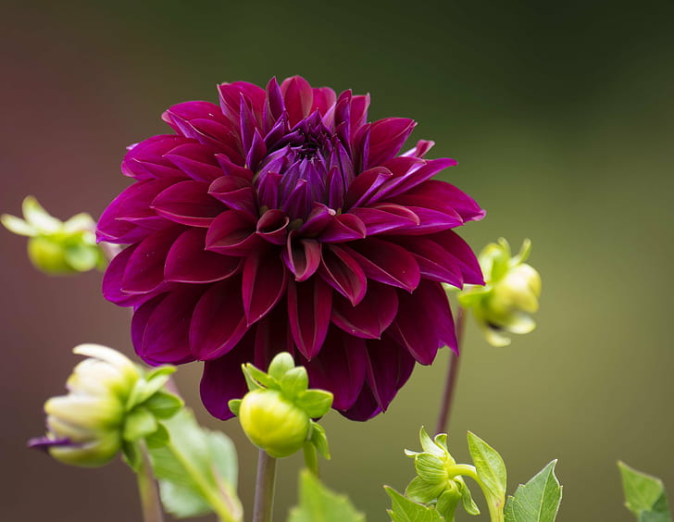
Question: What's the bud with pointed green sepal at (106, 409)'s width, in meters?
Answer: Probably around 0.034 meters.

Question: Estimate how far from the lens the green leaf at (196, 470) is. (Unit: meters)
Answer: That's 0.299 meters.

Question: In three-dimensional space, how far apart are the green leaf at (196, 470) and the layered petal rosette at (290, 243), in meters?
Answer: Estimated: 0.090 meters.

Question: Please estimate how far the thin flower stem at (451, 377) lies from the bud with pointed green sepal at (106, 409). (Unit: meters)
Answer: My estimate is 0.193 meters.

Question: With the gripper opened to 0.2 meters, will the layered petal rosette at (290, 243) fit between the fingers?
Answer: Yes.

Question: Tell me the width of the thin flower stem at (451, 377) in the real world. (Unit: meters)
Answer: Around 0.004 meters across.

